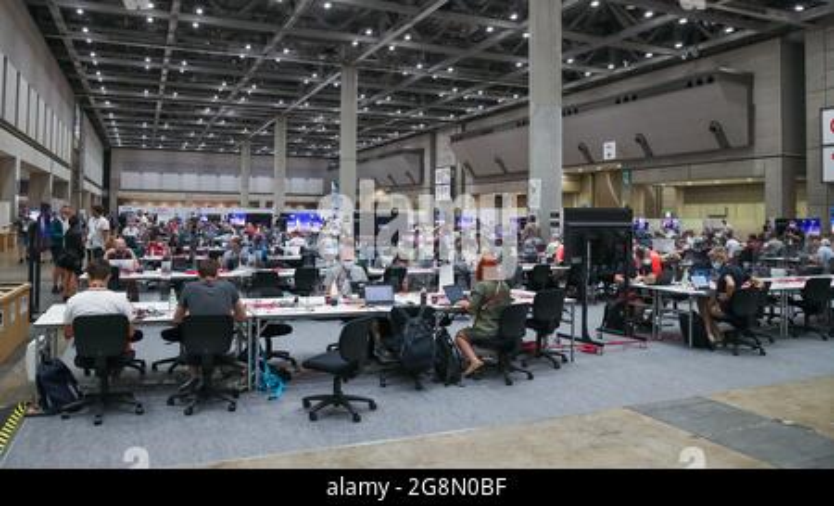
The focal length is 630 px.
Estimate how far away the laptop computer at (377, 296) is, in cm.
670.3
